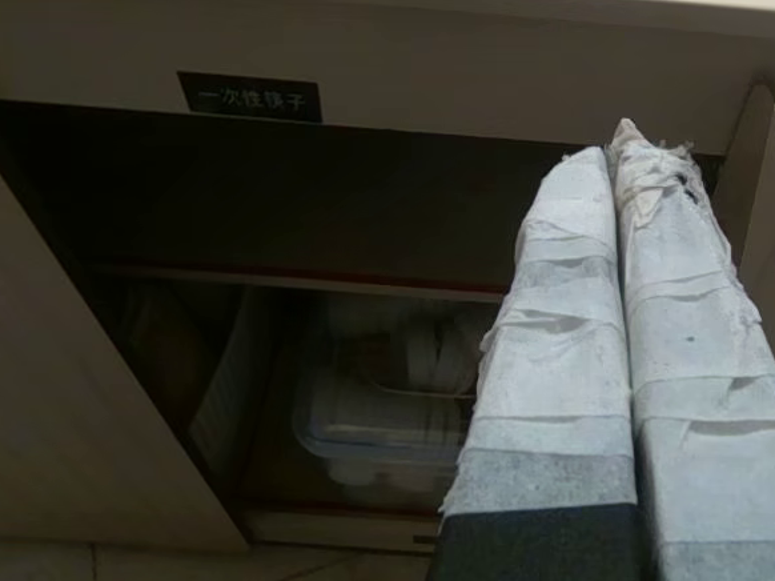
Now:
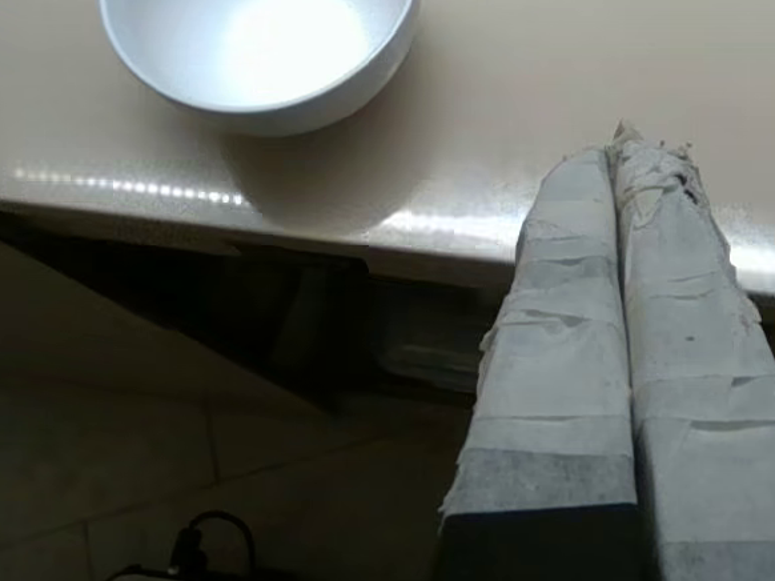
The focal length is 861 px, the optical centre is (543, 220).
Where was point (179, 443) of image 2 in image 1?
out of view
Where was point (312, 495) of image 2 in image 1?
out of view
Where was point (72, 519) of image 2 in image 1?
out of view
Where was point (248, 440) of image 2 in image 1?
out of view
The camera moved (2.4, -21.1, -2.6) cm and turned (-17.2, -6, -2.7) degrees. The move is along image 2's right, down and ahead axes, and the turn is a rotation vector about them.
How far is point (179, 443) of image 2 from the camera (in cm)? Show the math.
Match in image 1: out of view, so can't triangulate
Depth ≈ 119.5 cm
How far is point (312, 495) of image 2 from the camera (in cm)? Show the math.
Match in image 1: out of view, so can't triangulate
Depth ≈ 117.2 cm
